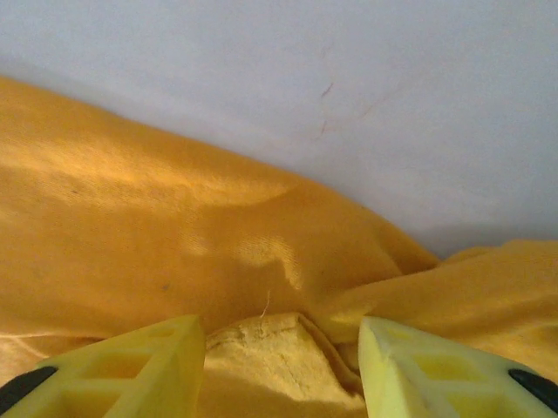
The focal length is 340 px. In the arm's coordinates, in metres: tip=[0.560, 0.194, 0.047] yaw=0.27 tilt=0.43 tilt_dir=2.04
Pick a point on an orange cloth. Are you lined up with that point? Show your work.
Orange cloth: pixel (136, 225)
Where the gripper would land: (285, 318)
Offset right in the picture ≈ -0.054 m
Offset up in the picture ≈ 0.026 m
Picture right, in the arm's axes = (cos(yaw), sin(yaw)) = (cos(0.27), sin(0.27)) = (0.964, 0.267)
Picture up, in the arm's axes = (-sin(yaw), cos(yaw)) = (-0.267, 0.964)
Move = offset right × picture right + offset up × picture up = -0.054 × (0.964, 0.267) + 0.026 × (-0.267, 0.964) = (-0.059, 0.011) m
New position = tip + move = (0.560, 0.194) + (-0.059, 0.011) = (0.501, 0.205) m
Length of the move = √((-0.059)² + 0.011²) = 0.060 m
Lined up (within 0.02 m)? 0.060 ≥ 0.02, so no
